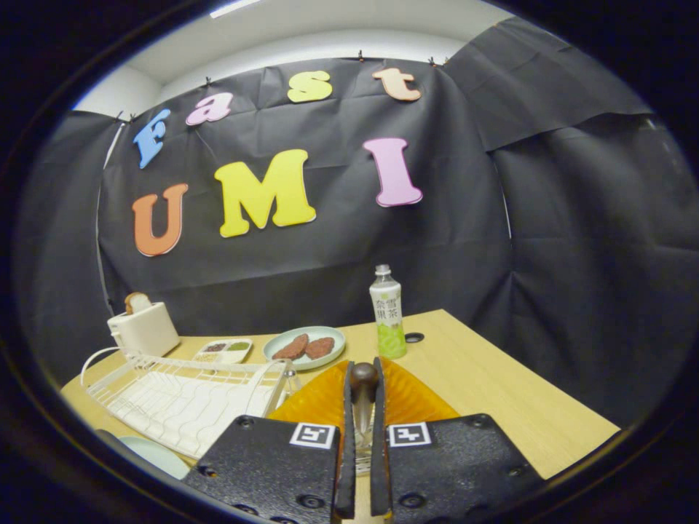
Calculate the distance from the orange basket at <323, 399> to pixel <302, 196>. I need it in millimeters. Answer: Around 749 mm.
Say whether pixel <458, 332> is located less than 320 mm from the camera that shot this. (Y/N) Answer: N.
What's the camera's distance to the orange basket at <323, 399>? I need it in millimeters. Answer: Around 91 mm.
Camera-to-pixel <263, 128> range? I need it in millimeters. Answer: Around 715 mm.
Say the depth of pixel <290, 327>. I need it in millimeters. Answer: Around 763 mm.
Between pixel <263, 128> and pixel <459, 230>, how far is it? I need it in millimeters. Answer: Around 868 mm.
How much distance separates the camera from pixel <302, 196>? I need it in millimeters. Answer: Around 750 mm.
